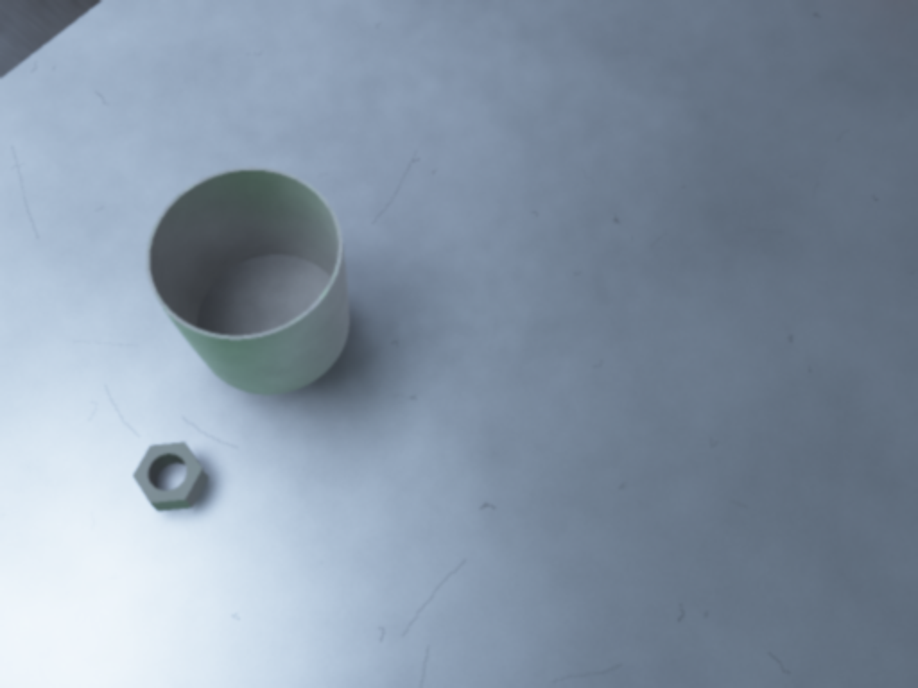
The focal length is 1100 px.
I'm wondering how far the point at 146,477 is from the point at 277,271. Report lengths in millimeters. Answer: 85
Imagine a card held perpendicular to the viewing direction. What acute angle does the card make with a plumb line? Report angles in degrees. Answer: 66
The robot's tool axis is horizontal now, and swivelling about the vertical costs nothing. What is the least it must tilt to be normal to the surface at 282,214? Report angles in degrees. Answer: 4
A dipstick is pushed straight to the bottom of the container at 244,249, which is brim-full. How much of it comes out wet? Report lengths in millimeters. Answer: 49
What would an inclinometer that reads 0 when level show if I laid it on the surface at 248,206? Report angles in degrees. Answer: 87
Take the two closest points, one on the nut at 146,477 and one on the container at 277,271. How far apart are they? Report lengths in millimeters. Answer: 25
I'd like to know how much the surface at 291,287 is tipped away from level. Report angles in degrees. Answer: 0
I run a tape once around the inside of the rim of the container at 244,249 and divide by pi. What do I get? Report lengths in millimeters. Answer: 57
